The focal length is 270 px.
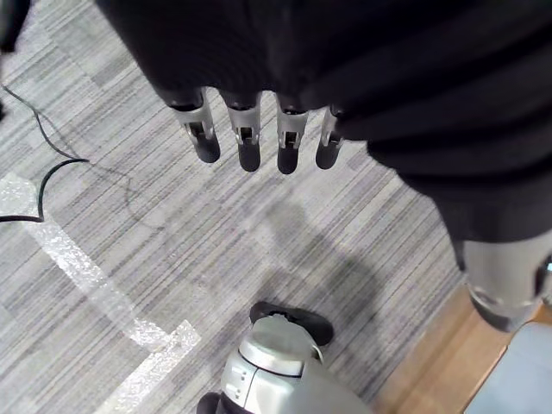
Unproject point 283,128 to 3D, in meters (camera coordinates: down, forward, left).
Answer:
(-0.056, 0.159, -0.001)

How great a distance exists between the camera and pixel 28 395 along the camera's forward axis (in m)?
0.51

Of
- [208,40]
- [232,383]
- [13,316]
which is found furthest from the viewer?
[13,316]

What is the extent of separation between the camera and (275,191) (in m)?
0.58

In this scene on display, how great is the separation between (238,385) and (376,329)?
0.38 meters

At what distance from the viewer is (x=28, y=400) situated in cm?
51.4

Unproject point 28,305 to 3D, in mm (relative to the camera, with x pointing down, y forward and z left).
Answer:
(166, 531, 505)

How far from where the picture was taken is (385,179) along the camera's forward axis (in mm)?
590

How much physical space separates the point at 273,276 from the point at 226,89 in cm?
50.0

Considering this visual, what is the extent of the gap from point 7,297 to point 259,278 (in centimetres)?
50.4

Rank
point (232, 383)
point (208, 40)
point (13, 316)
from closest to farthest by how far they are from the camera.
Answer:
point (208, 40) < point (232, 383) < point (13, 316)

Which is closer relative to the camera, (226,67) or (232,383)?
(226,67)

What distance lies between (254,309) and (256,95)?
49.2cm

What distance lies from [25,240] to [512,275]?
748mm

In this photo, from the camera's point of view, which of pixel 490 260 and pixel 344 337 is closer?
pixel 490 260

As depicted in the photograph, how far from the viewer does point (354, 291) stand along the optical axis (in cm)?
55.5

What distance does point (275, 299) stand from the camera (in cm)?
55.2

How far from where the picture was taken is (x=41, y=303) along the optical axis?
0.53 meters

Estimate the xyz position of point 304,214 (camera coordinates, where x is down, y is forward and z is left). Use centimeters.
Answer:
(-1.8, 57.3, -4.7)

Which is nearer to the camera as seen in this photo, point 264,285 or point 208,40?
point 208,40

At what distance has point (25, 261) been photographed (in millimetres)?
538

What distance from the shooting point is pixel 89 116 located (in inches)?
22.96

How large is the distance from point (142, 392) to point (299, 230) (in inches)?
17.54
